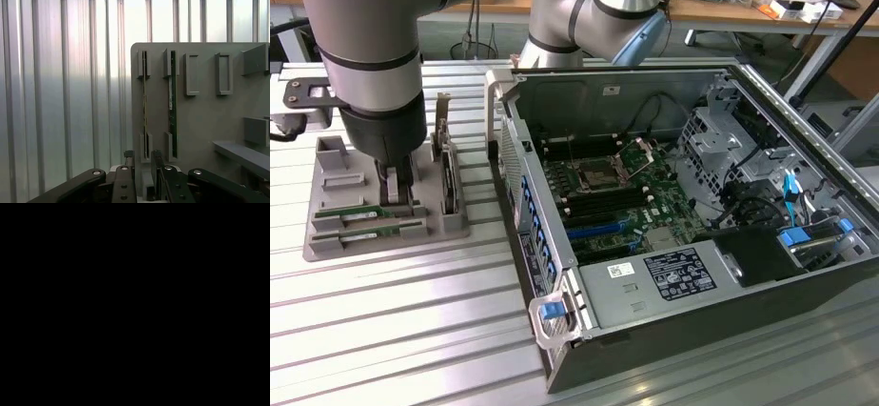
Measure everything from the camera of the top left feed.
> At what distance from the camera does the point at column 113, row 115 appear? In m, please. A rough figure will do. Just the number.
0.24
> How far back from the lens is the gpu at pixel column 144, row 105? In m, please. A rough figure will do. Just the number.
0.21
> How far off is the point at column 218, row 152 from whoever took this picture? In m, please. A rough figure will do. Just the number.
0.24
> camera to the point at column 112, row 41 distance pls
In m, please. A rough figure will do. Just the number.
0.24
> Need depth of the point at column 32, row 147 from the camera. In m, please. A rough figure will do. Just the number.
0.24
